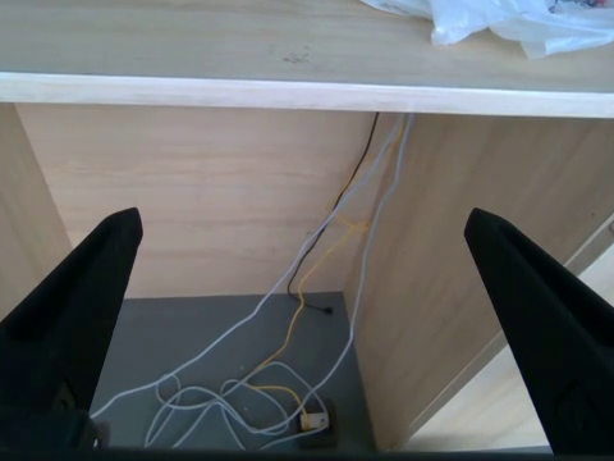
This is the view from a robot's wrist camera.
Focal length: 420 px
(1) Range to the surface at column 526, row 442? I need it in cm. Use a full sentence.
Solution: The surface at column 526, row 442 lies at roughly 101.9 cm from the camera.
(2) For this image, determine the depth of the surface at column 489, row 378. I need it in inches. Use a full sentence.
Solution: The camera sees the surface at column 489, row 378 at a depth of 27.5 in.
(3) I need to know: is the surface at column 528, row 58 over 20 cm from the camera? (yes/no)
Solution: yes
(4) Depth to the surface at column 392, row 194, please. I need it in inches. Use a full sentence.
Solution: Seen from the camera, the surface at column 392, row 194 lies at a depth of 39.1 in.
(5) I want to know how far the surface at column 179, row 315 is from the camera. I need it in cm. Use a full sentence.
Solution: In camera coordinates, the surface at column 179, row 315 has a depth of 124.2 cm.
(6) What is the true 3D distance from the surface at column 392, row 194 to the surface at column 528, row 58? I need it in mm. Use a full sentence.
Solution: The surface at column 392, row 194 and the surface at column 528, row 58 are 662 mm apart.
